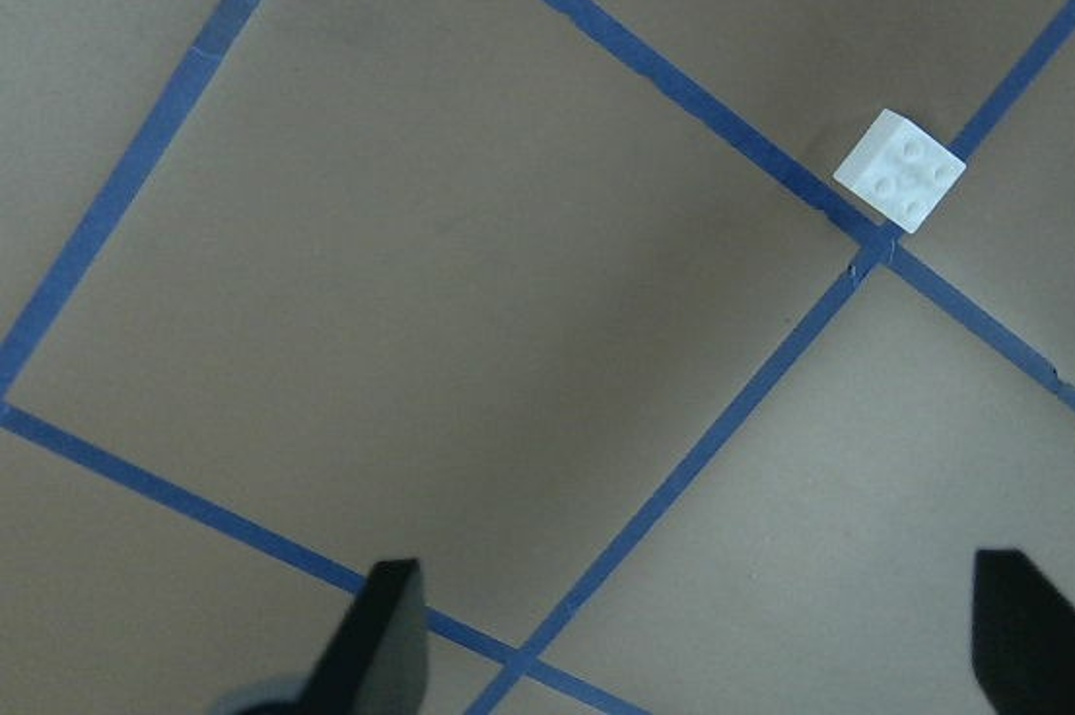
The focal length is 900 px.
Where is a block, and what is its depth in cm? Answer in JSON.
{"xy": [897, 170], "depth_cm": 32.4}
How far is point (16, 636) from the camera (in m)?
0.355
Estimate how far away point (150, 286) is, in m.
0.317
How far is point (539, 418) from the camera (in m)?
0.358
